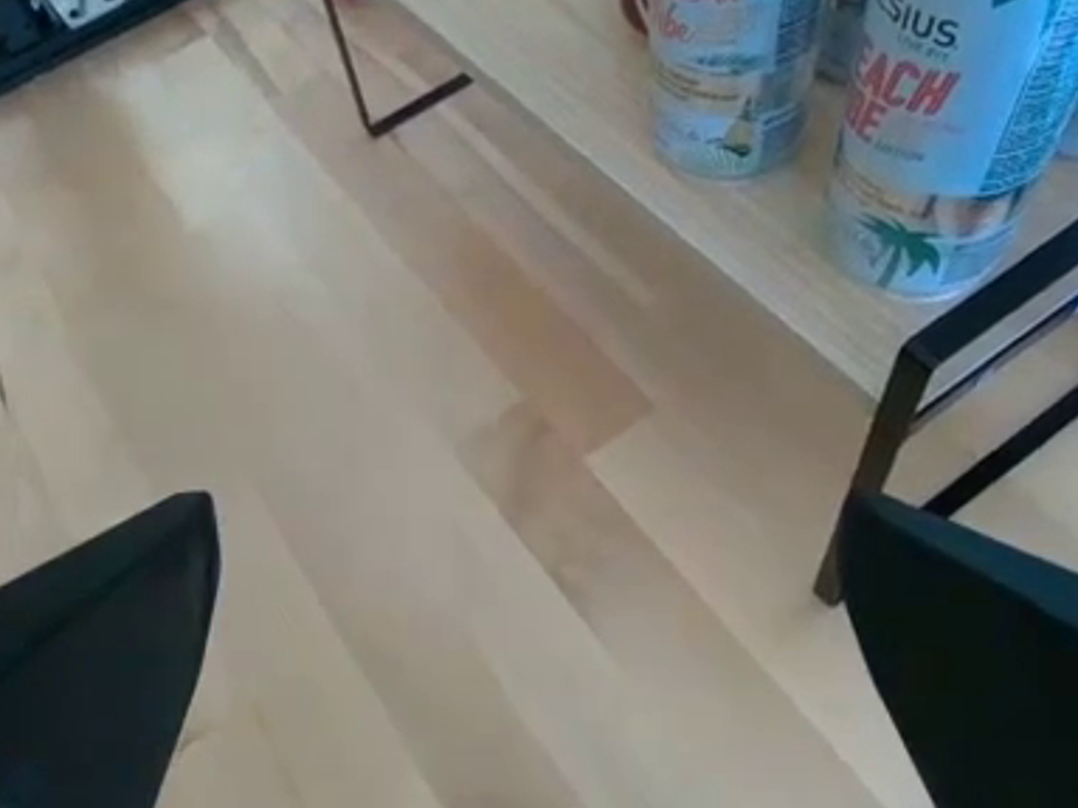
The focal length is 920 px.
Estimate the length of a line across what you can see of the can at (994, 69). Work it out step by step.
Real size ~ 5.8 cm
Edges: (867, 6), (1071, 107)
Size in the image = sqrt((1071 - 867)**2 + (107 - 6)**2) = 228 px
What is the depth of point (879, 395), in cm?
27.6
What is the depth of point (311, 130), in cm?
62.0
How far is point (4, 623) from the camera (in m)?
0.071
